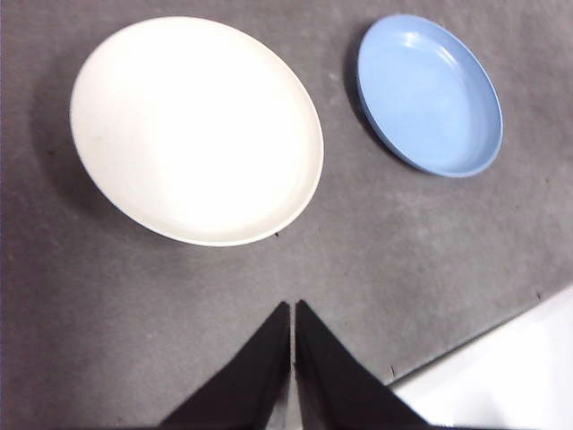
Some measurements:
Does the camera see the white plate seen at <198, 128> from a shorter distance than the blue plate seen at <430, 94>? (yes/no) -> Yes
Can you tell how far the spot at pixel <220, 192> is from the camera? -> 33.8 cm
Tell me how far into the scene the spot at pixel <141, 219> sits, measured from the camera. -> 28.6 cm
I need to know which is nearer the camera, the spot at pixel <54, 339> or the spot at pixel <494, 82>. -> The spot at pixel <54, 339>
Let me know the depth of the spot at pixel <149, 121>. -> 32.9 cm
